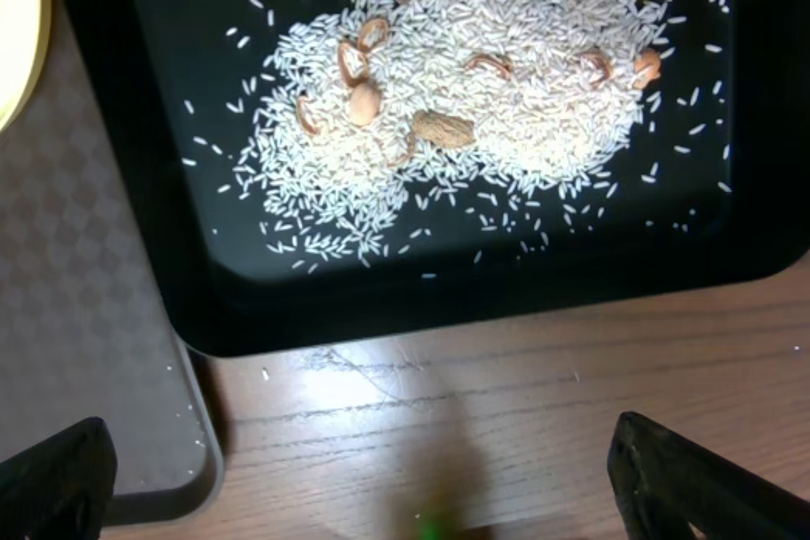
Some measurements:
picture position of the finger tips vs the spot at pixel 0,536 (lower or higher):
Higher.
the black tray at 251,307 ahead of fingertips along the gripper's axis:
16.1cm.
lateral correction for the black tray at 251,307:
Left 5.3cm.
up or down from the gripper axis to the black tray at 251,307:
Down.
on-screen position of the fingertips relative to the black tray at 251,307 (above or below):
Below.
